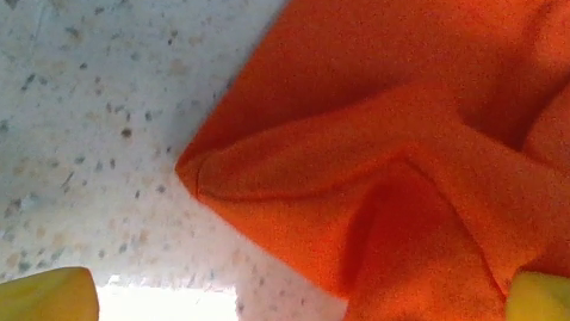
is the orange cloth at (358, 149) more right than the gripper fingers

yep

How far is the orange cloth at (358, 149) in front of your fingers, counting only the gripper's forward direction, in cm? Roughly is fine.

3cm

